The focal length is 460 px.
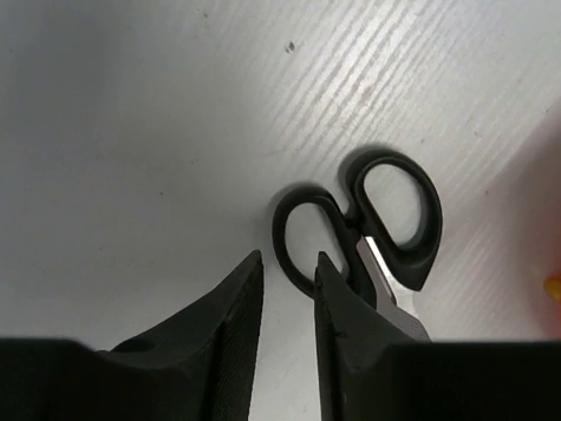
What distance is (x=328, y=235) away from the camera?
17.8cm

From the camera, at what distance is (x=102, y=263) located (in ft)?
0.569

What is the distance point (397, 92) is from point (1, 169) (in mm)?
137

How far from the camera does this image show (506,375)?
31mm

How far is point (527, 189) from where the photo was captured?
18.0cm

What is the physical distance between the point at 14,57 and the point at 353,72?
10.8 cm

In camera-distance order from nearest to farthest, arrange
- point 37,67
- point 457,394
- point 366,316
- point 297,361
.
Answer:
point 457,394 → point 366,316 → point 37,67 → point 297,361

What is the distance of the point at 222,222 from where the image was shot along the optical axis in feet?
0.566

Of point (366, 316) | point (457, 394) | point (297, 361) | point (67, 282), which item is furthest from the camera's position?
point (297, 361)

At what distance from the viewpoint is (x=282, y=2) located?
5.84 inches

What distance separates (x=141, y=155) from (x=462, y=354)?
5.70 inches

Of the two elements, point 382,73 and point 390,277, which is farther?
point 390,277

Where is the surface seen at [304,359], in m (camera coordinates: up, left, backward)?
(-0.064, -0.010, -0.197)

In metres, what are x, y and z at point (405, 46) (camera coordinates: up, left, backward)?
(0.056, -0.043, -0.156)

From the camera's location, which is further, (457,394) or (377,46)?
(377,46)

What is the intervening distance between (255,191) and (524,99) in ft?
0.348

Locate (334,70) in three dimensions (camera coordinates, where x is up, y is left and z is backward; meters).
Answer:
(0.048, -0.019, -0.157)

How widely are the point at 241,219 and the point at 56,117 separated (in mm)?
70

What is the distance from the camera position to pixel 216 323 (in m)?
0.095

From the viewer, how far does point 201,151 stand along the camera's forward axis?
16.3 cm

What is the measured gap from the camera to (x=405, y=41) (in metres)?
0.156

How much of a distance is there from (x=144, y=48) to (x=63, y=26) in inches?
0.97
